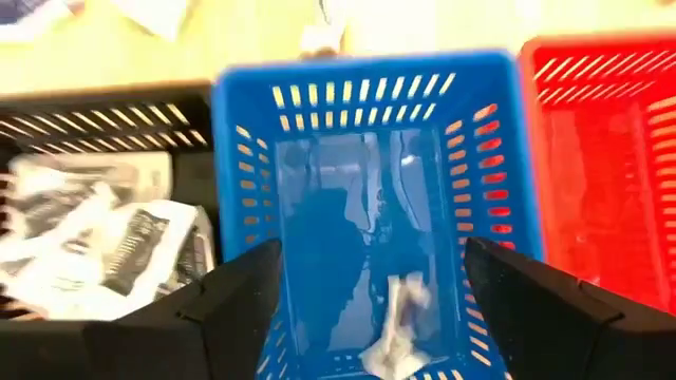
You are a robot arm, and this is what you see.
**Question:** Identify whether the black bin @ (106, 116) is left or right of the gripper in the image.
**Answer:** left

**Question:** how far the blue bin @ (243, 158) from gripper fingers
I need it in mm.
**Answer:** 60

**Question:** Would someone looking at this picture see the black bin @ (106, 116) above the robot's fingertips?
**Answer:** yes

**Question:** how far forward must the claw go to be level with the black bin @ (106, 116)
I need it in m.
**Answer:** 0.037

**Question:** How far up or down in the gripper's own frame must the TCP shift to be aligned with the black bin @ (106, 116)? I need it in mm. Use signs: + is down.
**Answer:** -37

